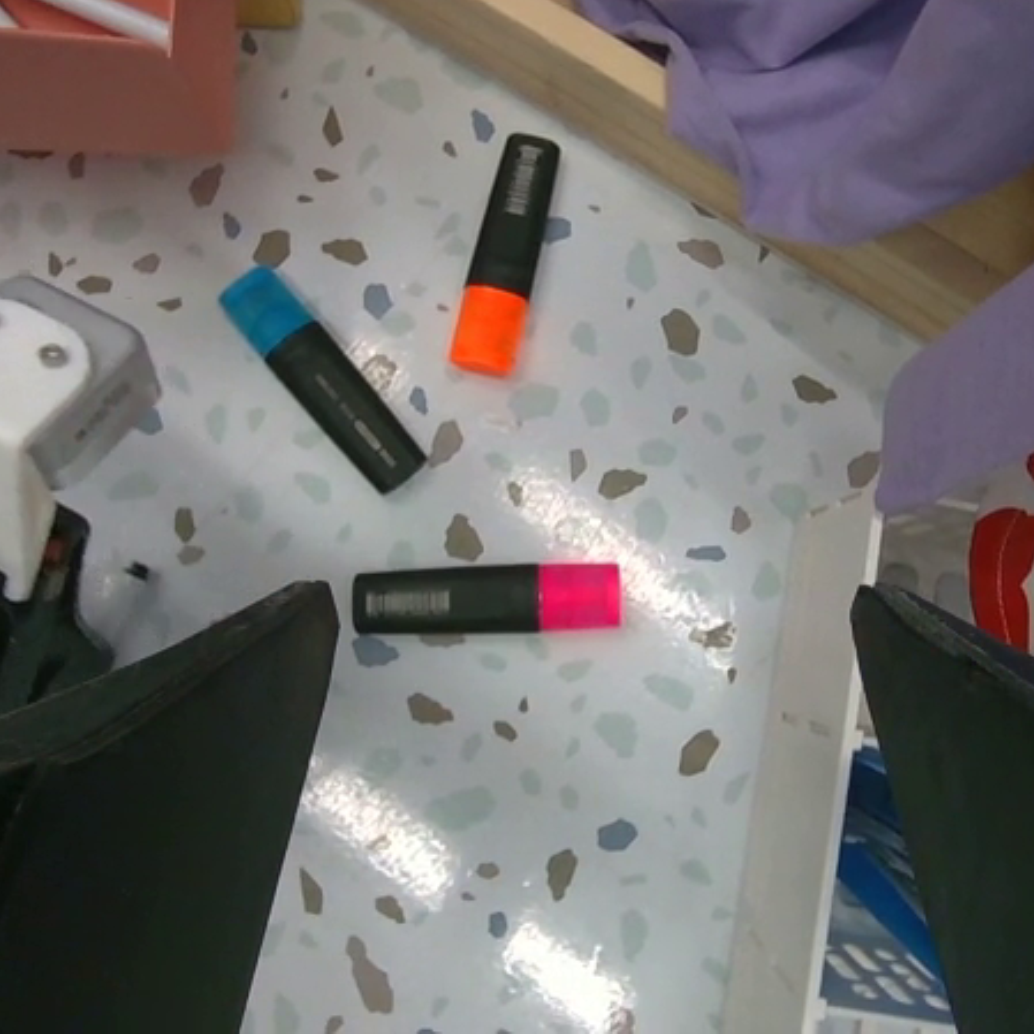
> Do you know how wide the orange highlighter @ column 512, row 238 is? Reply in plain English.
About 2.6cm, judging by the image.
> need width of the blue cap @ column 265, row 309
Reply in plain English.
Around 2.6cm, I'd say.
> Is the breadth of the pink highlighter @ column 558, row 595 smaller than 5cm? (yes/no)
yes
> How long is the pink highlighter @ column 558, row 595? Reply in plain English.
About 10.4cm.
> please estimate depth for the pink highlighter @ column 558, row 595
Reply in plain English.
Somewhere near 35.4cm.
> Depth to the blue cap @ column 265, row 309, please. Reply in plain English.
The blue cap @ column 265, row 309 sits about 36.2cm away.
